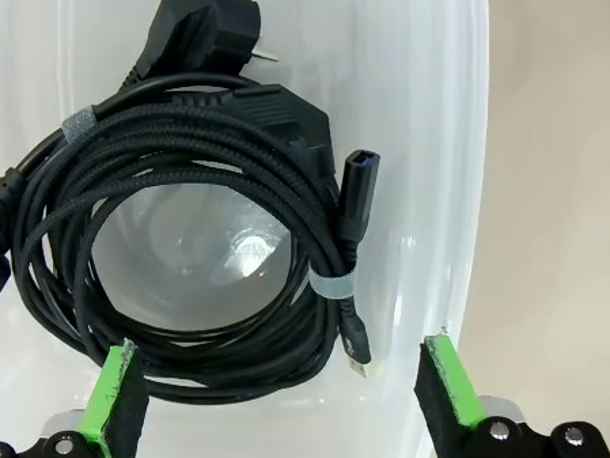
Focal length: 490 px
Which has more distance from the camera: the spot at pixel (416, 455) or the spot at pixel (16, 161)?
spot at pixel (16, 161)
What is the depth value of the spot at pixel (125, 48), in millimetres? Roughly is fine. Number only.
219
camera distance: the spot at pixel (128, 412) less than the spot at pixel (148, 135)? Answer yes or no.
yes
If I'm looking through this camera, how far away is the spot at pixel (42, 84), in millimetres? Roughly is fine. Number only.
218
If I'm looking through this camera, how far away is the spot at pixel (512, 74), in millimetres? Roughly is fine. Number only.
247
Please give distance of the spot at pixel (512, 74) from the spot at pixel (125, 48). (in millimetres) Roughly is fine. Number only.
205
